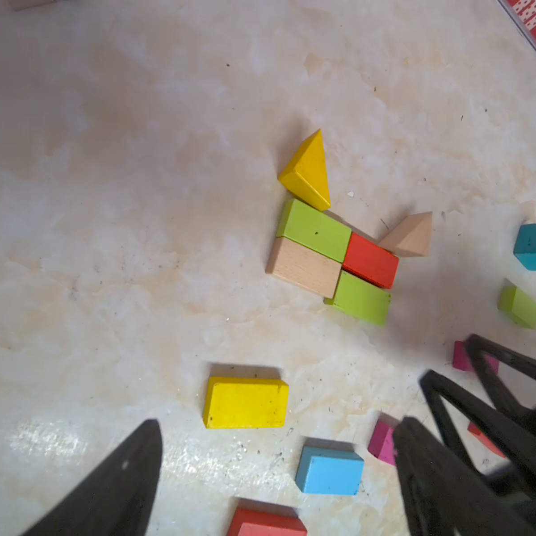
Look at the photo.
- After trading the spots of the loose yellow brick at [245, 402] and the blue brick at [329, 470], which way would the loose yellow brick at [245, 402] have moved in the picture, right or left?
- Right
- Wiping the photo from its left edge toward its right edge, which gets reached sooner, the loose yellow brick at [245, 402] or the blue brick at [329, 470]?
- The loose yellow brick
